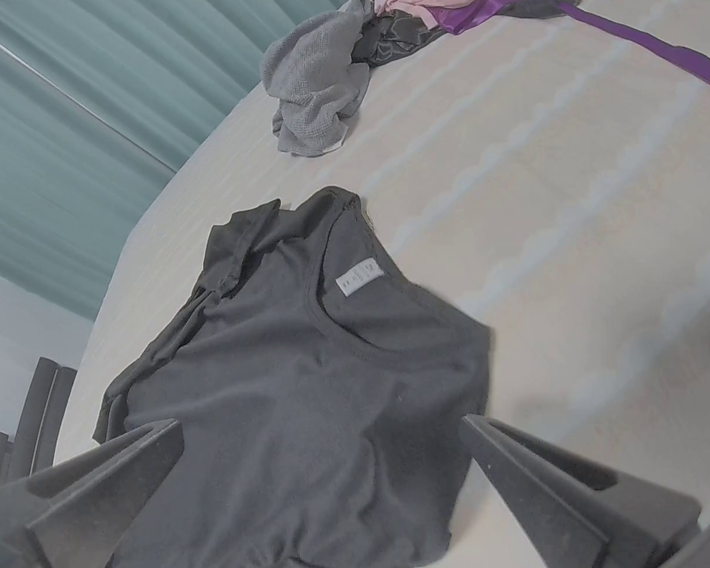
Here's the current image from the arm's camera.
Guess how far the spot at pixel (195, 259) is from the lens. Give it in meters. 0.452 m
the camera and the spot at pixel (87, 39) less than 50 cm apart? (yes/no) No
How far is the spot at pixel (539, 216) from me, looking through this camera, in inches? 6.5 in
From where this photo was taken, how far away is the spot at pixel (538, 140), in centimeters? 18.5 cm
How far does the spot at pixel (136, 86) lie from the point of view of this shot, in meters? 1.055 m
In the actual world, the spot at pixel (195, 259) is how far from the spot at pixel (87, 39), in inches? 58.2 in
